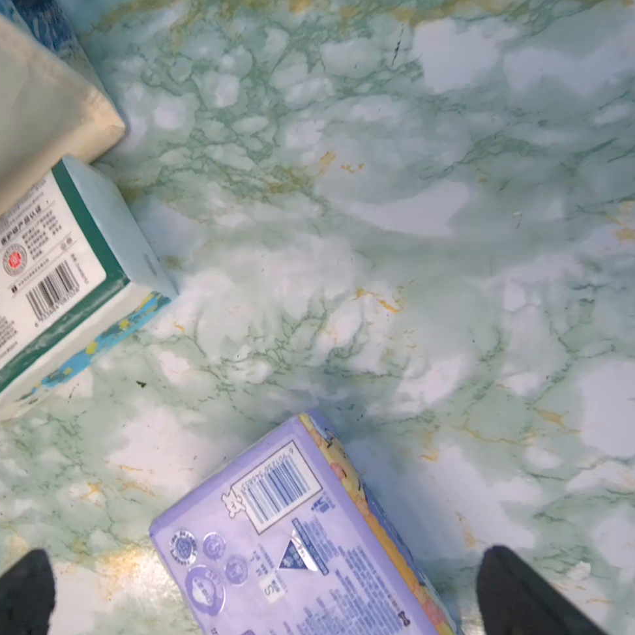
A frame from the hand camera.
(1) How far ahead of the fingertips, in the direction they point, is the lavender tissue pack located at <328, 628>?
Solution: 54 millimeters
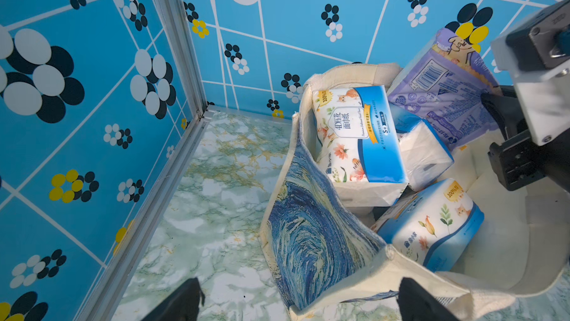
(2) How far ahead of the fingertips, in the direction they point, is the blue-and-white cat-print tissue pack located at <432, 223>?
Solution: 131 millimeters
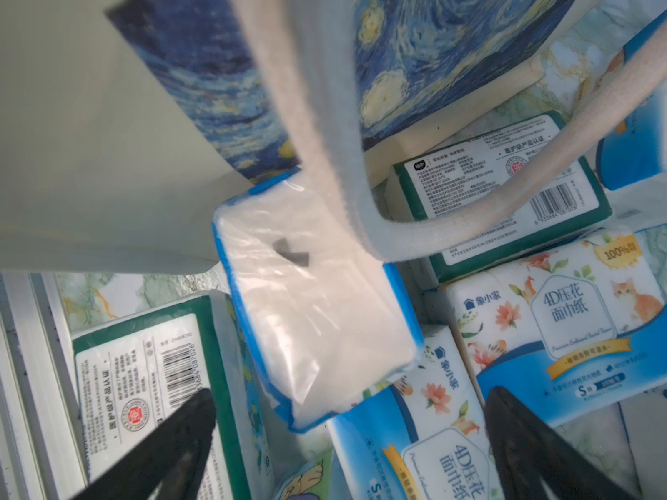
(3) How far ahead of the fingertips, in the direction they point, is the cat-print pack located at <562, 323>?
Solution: 76 millimeters
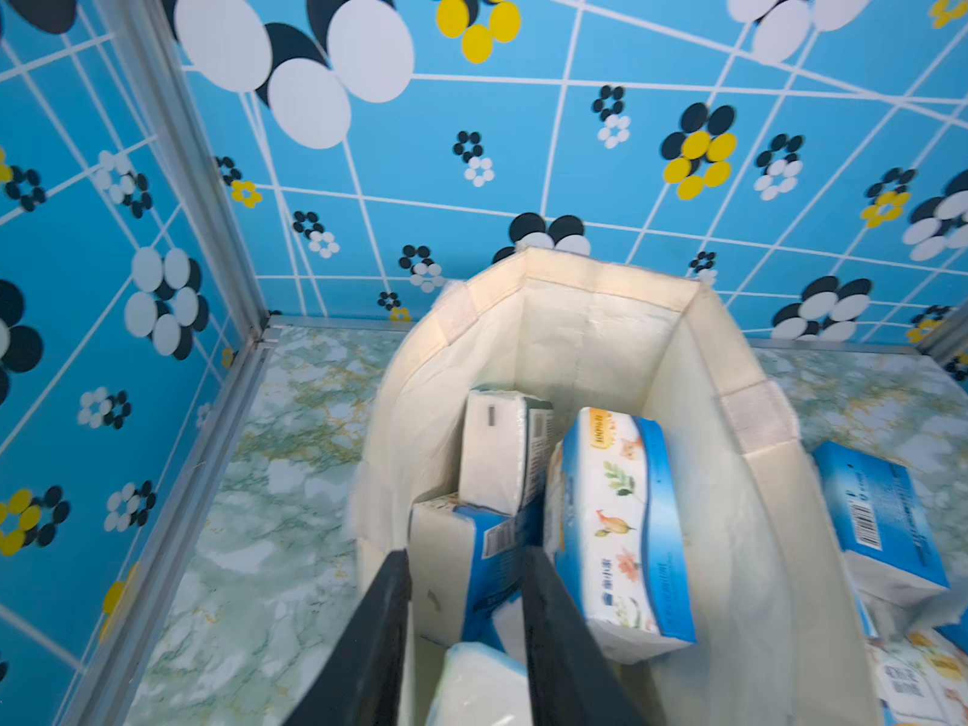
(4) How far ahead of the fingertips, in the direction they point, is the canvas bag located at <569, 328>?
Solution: 274 millimeters
